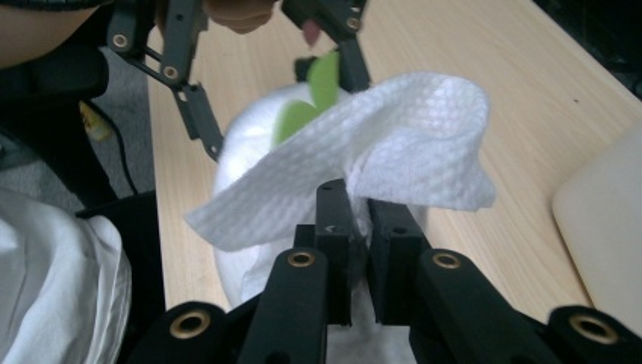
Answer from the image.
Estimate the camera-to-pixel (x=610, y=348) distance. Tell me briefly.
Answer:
Pixel (x=610, y=348) lies at roughly 0.050 m from the camera.
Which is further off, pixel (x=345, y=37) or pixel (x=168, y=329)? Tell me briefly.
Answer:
Between pixel (x=345, y=37) and pixel (x=168, y=329), the object deeper in the scene is pixel (x=345, y=37).
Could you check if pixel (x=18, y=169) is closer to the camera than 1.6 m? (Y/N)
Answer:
Y
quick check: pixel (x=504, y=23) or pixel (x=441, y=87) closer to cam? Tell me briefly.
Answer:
Of pixel (x=504, y=23) and pixel (x=441, y=87), the shallower in depth is pixel (x=441, y=87).
